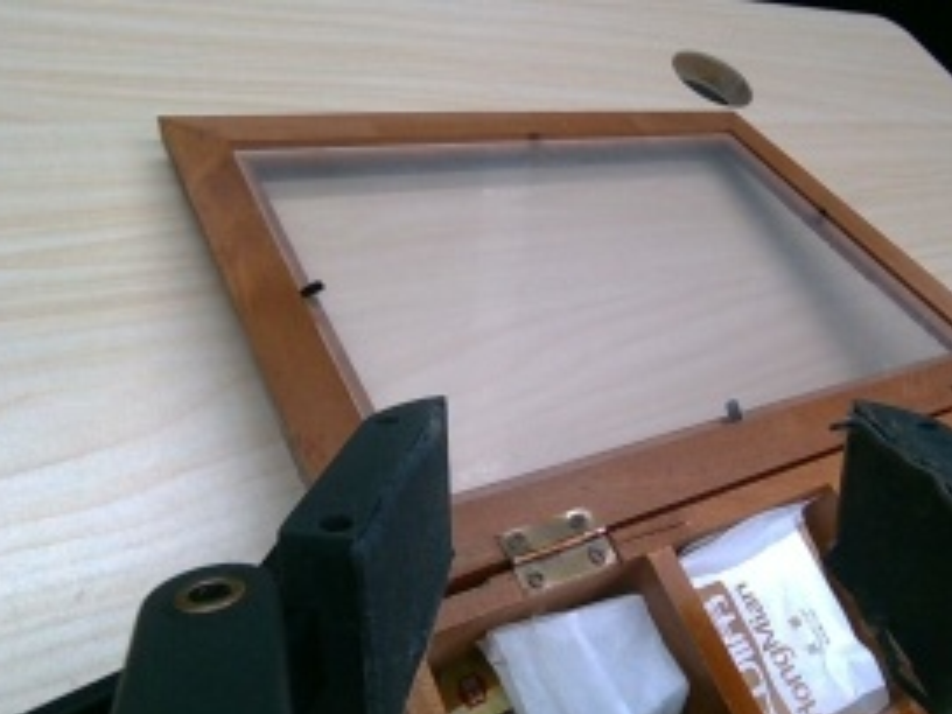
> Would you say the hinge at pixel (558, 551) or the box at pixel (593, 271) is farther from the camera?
The box is further.
